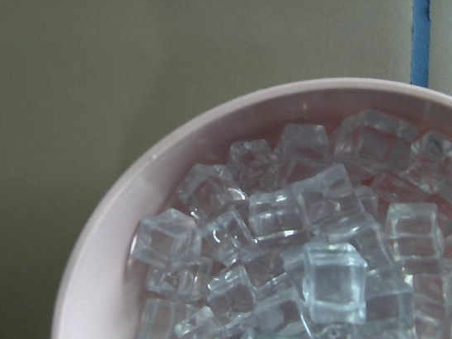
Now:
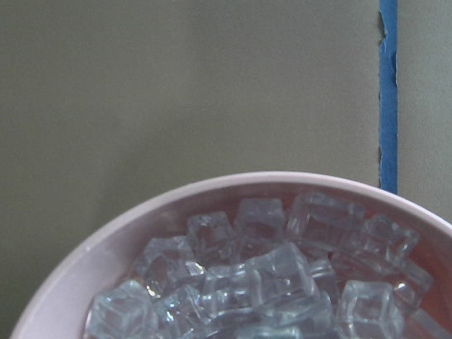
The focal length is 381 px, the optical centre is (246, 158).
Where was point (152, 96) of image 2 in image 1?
[180, 27]
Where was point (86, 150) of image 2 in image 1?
[112, 84]
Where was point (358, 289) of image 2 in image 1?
[400, 210]
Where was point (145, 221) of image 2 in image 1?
[203, 136]
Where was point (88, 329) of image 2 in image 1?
[133, 255]
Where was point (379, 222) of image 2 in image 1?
[430, 141]
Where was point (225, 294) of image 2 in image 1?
[270, 217]
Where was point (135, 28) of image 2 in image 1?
out of view
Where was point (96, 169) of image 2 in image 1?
[123, 104]
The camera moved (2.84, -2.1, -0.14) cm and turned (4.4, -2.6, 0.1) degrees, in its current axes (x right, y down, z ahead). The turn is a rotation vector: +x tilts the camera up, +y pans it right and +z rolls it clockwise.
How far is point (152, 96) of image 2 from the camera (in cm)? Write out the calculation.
Match in image 1: (180, 27)
Lens distortion: small
With the camera's turn undone = (180, 27) rotated by (-4.4, 2.6, -0.1) degrees = (199, 60)
Parallax in x = 199 - 152 = 47 px
Pixels from centre = 199 - 246 = -47 px
Depth = (focal length · move right - pixels from centre · move ahead) / parallax = (381 · 2.84 - (-47) · (-0.14)) / 47 = (1082.04 - 6.58) / 47 = 1075.46 / 47 = 22.9 cm
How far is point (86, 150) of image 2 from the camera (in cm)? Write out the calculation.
Match in image 1: (112, 84)
Lens distortion: small
With the camera's turn undone = (112, 84) rotated by (-4.4, 2.6, -0.1) degrees = (132, 115)
Parallax in x = 132 - 86 = 46 px
Pixels from centre = 132 - 246 = -114 px
Depth = (focal length · move right - pixels from centre · move ahead) / parallax = (381 · 2.84 - (-114) · (-0.14)) / 46 = (1082.04 - 15.96) / 46 = 1066.08 / 46 = 23.2 cm
